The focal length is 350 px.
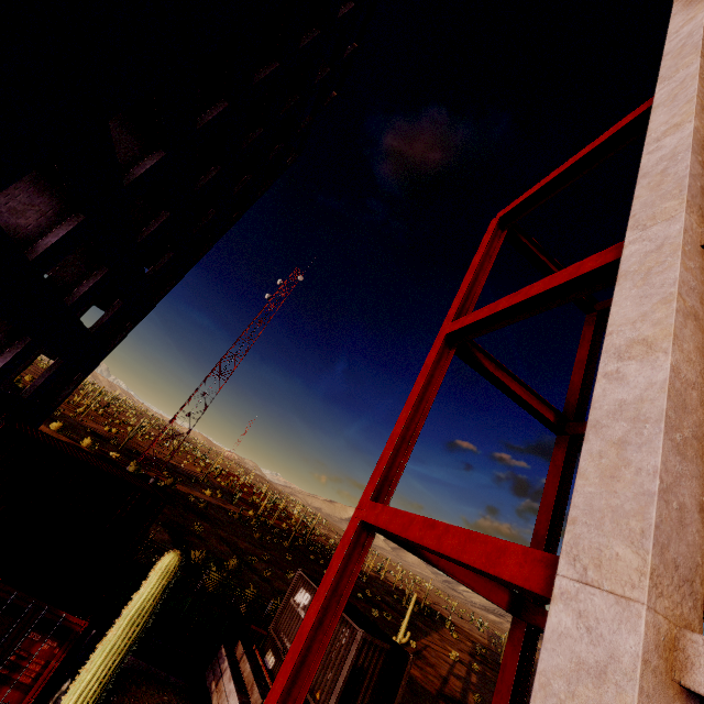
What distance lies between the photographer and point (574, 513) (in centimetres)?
287

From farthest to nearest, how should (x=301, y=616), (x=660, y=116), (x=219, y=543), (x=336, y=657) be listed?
(x=219, y=543)
(x=301, y=616)
(x=336, y=657)
(x=660, y=116)

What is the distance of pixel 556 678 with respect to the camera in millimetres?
2322

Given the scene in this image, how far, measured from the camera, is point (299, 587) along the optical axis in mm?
15766

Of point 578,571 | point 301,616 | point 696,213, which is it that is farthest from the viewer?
point 301,616

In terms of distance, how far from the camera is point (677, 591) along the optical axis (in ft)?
7.63

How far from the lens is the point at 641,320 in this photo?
3.46 metres

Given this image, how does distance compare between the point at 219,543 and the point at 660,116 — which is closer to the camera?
the point at 660,116

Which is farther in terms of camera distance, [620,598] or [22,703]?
[22,703]

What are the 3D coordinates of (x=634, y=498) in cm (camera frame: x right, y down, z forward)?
(207, 108, 258)

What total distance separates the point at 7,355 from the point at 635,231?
18.9 metres

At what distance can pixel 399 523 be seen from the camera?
4.86 metres

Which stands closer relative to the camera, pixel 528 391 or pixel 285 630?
pixel 528 391

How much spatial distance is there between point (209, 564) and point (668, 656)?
45683 millimetres

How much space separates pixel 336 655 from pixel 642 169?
1519cm

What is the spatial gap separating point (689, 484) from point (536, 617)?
18.3 feet

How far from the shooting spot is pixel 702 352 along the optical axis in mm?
3256

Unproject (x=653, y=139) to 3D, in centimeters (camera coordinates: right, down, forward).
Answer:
(448, -316, 523)

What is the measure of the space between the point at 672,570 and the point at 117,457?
83195 mm

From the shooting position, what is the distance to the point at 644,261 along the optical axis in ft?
12.9

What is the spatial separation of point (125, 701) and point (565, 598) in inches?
603

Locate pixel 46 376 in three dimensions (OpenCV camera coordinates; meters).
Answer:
(-14.65, 1.19, 16.89)

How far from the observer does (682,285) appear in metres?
3.42
